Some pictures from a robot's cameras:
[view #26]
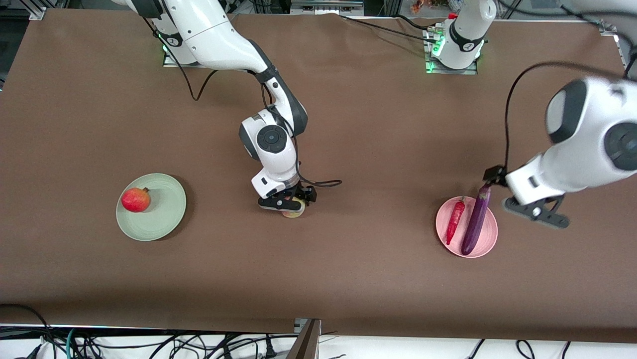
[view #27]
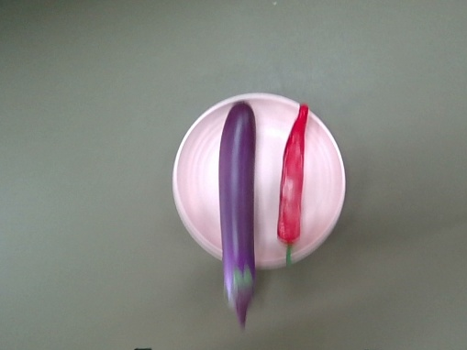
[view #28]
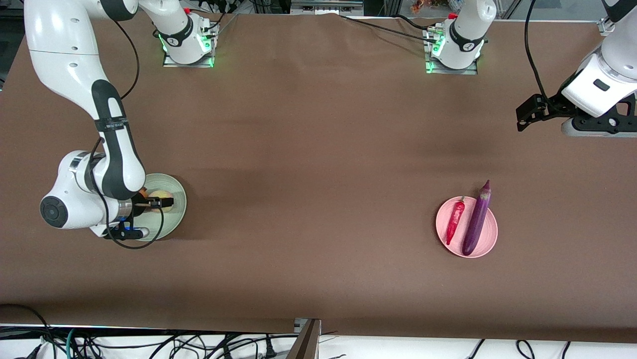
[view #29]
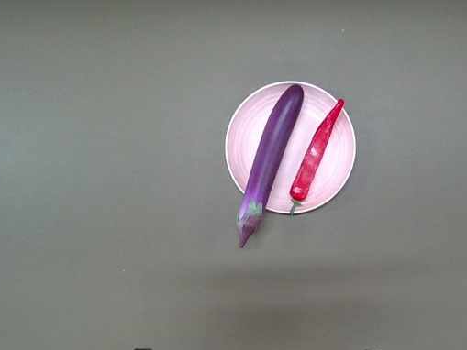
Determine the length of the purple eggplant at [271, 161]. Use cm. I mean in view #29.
24 cm.
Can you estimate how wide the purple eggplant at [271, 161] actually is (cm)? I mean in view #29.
4 cm, roughly.
